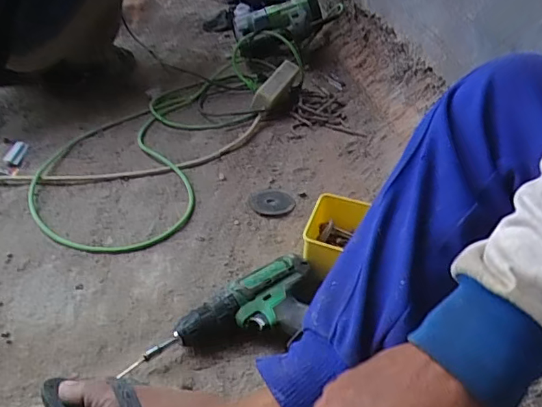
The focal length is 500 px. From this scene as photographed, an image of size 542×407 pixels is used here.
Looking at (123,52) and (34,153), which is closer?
(34,153)

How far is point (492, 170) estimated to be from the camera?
1.422ft

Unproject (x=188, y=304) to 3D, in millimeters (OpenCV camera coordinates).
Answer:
(-107, 132, 660)

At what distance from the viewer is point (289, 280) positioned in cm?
65.0

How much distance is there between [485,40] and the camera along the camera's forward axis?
67.9 centimetres

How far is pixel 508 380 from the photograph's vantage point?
0.910 ft

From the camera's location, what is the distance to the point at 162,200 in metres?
0.85

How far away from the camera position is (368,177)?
913mm

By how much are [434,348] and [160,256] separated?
1.679 ft

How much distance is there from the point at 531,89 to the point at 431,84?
444 mm

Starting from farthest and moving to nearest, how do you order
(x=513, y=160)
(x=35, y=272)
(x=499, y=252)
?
(x=35, y=272)
(x=513, y=160)
(x=499, y=252)

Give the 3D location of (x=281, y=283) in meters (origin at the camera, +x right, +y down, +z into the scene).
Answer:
(0.013, 0.102, 0.644)

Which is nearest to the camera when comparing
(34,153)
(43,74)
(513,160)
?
(513,160)

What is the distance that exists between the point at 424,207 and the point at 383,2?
2.418ft

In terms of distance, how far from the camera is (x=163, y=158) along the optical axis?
94.3 cm

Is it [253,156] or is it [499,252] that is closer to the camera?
[499,252]

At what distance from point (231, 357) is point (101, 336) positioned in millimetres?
166

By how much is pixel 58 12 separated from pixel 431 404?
3.107 feet

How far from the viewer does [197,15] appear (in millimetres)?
1637

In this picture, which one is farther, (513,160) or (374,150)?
(374,150)

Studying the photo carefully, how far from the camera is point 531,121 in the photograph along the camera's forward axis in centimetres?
44.9

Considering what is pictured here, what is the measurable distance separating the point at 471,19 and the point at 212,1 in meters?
1.22

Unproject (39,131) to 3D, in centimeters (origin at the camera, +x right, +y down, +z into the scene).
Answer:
(-46.3, -14.4, 101.2)
